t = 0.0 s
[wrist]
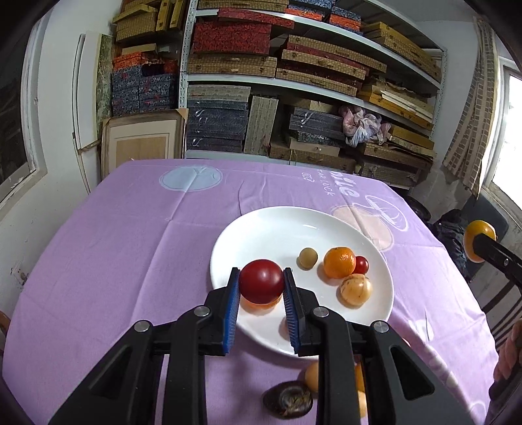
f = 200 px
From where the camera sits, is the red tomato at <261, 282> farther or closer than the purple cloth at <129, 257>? closer
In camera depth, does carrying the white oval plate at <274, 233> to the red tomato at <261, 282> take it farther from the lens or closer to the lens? closer
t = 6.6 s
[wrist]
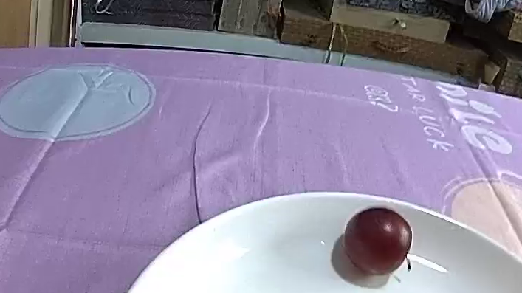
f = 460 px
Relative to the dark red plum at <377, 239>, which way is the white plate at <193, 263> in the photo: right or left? left
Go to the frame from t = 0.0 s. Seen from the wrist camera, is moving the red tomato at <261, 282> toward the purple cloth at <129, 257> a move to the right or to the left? left
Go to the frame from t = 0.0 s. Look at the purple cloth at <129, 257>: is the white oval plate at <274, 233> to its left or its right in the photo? right
